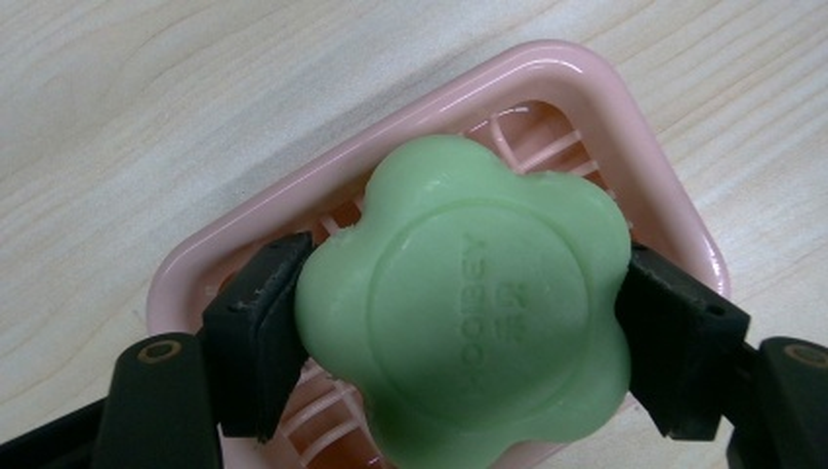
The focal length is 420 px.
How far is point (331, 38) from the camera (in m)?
0.122
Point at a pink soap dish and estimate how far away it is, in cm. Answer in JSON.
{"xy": [588, 139], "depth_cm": 10.5}
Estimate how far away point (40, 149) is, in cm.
12.1
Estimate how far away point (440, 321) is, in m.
0.070
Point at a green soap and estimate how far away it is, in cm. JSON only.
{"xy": [455, 294], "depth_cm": 7.0}
